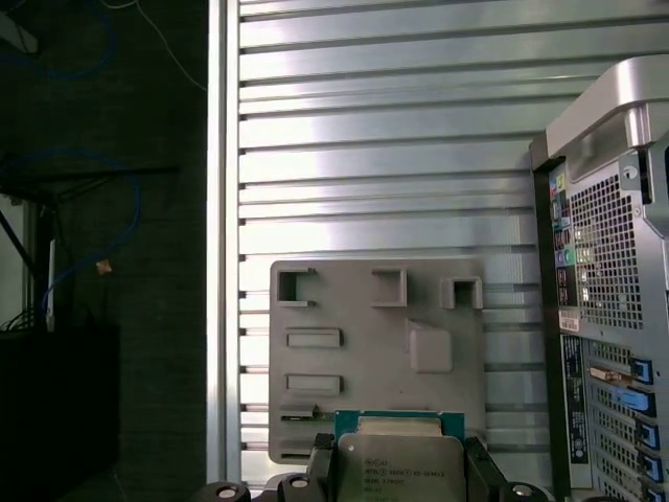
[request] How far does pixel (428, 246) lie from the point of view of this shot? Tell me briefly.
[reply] The depth of pixel (428, 246) is 437 mm.
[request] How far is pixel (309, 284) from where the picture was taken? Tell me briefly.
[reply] Pixel (309, 284) has a depth from the camera of 433 mm.
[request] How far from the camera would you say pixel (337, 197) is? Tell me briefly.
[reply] In camera coordinates, pixel (337, 197) has a depth of 455 mm.
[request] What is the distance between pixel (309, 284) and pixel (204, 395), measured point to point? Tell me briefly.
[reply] distance from pixel (309, 284) to pixel (204, 395) is roughly 1067 mm
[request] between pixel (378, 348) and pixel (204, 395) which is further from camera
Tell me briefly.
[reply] Comparing pixel (378, 348) with pixel (204, 395), the object at greater depth is pixel (204, 395).
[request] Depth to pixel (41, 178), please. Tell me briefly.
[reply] The estimated depth of pixel (41, 178) from the camera is 1398 mm.
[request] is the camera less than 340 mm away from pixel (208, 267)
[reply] no
